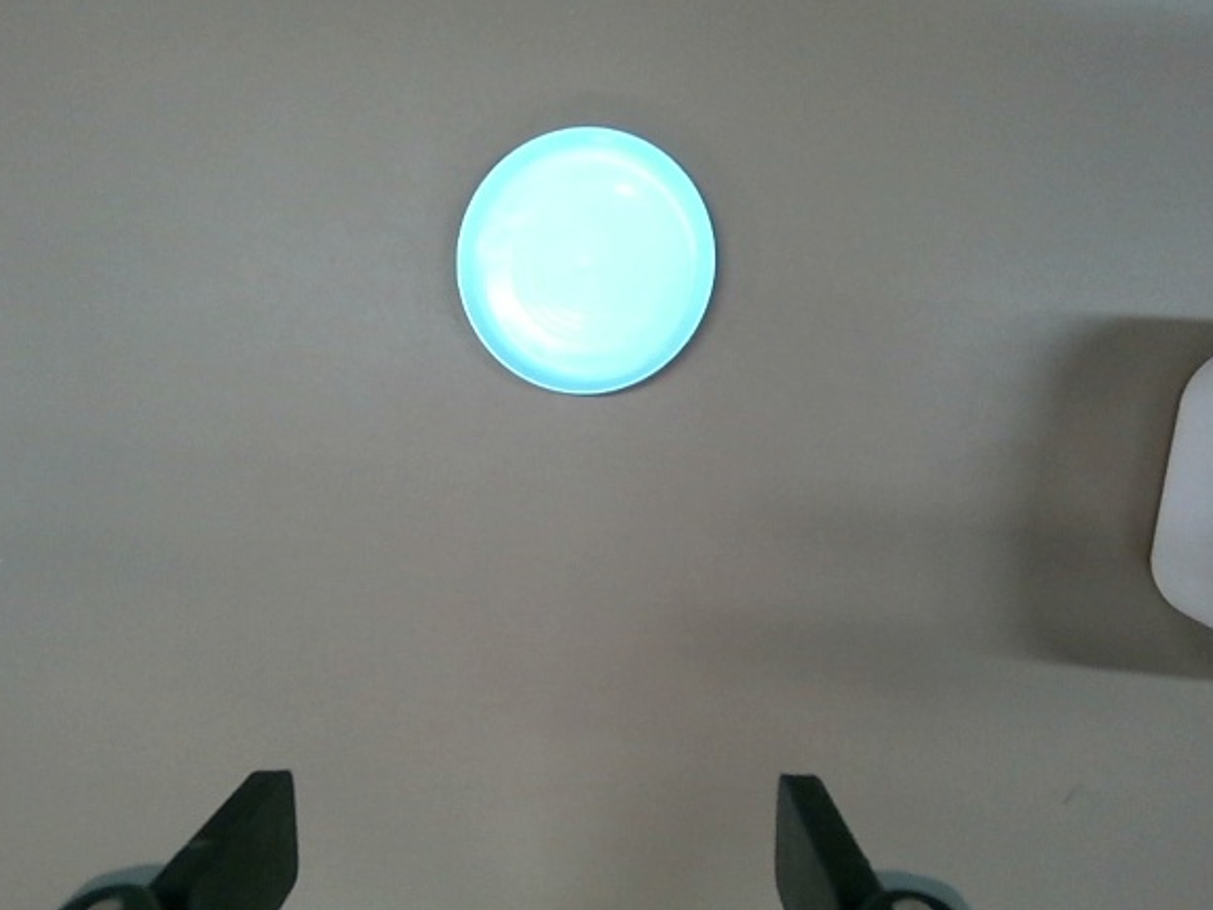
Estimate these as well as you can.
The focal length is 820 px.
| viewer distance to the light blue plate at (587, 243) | 0.591 m |
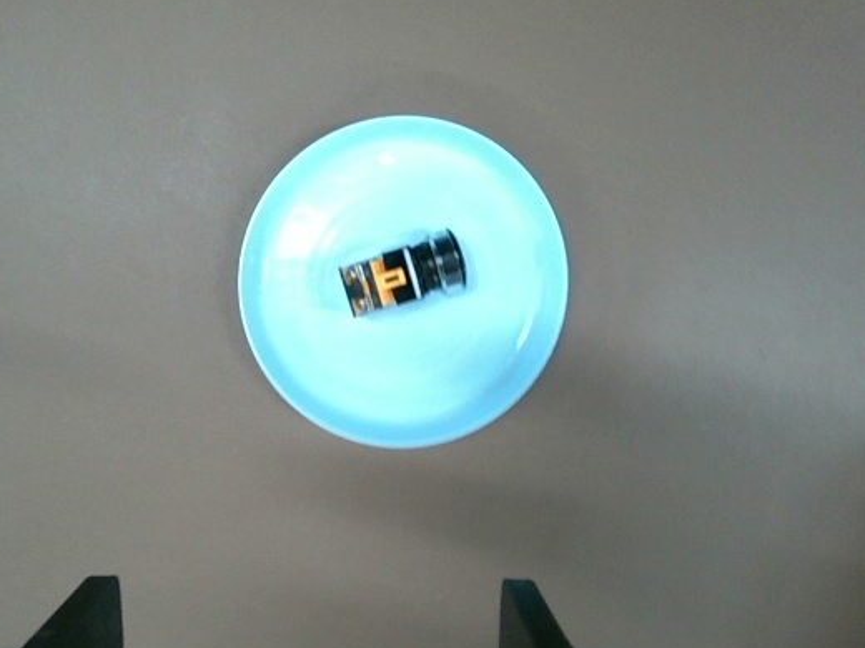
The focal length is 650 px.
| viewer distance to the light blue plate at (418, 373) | 0.384 m |
